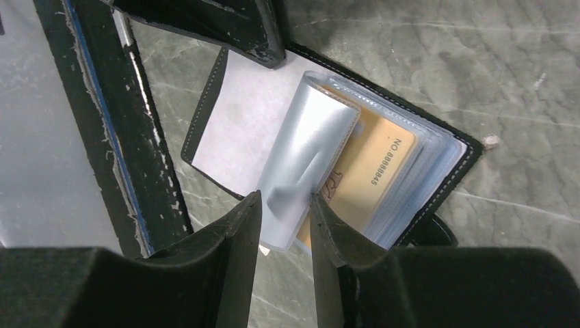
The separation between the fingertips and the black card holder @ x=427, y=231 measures 77 mm.
